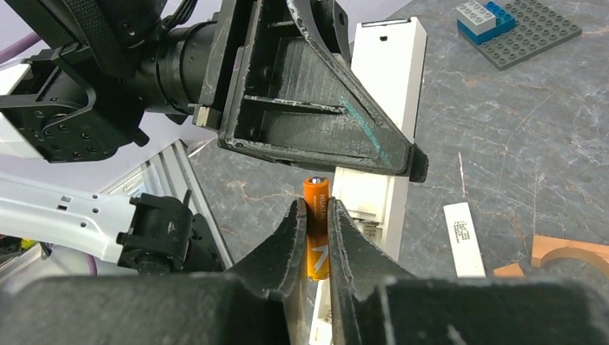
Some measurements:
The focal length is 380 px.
Q: Which sits in front relative to the camera, the spot at 580,46 or the spot at 347,116? Answer in a sentence.
A: The closer one is the spot at 347,116.
Q: Which sits in front relative to the camera, the spot at 356,278 or the spot at 468,157? Answer in a sentence.
A: The closer one is the spot at 356,278.
Q: Which sits in front relative to the camera, the spot at 604,206 or the spot at 327,103? Answer in a sentence.
A: The closer one is the spot at 327,103.
